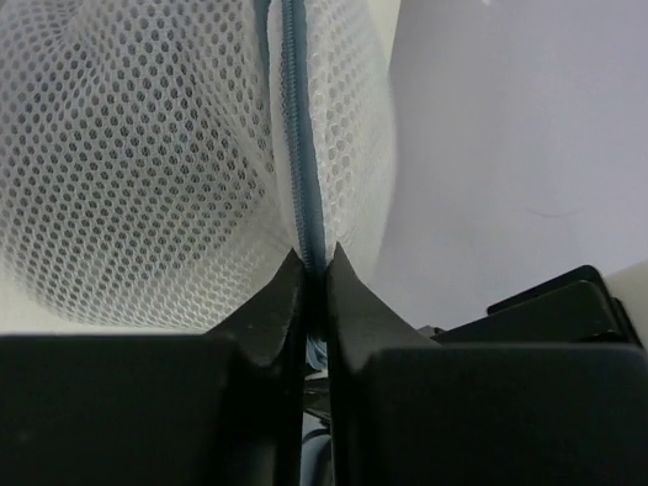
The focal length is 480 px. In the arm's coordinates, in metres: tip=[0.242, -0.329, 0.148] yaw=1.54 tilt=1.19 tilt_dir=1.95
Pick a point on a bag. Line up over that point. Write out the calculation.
Bag: at (141, 141)
Spot straight below the gripper: (12, 175)
Gap right in the picture ~ -0.014 m (as if seen from straight overhead; perspective puts the point's pixel right of the landing spot)
Gap up in the picture ~ 0.035 m
Picture right, in the arm's axes = (cos(yaw), sin(yaw)) = (cos(1.54), sin(1.54)) = (0.031, 1.000)
Picture up, in the arm's axes = (-sin(yaw), cos(yaw)) = (-1.000, 0.031)
Move = gap right * picture right + gap up * picture up = -0.014 * (0.031, 1.000) + 0.035 * (-1.000, 0.031) = (-0.035, -0.013) m
Target = tip + move = (0.242, -0.329) + (-0.035, -0.013) = (0.207, -0.342) m
Distance to move = sqrt((-0.035)**2 + (-0.013)**2) = 0.037 m
Lined up to begin with (within 0.02 m)? 0.037 >= 0.02, so no
